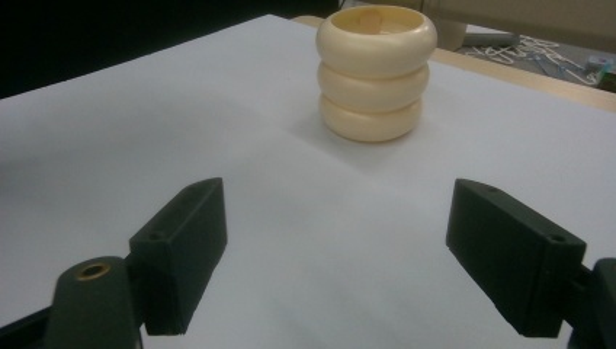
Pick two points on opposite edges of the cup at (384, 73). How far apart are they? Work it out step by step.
Real size ≈ 9.7 cm
Endpoints: (317, 73), (429, 73)
Size in the image = 429 - 317 = 112 px
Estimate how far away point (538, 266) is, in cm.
6.4
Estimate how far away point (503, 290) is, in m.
0.075
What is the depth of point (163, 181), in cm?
27.6
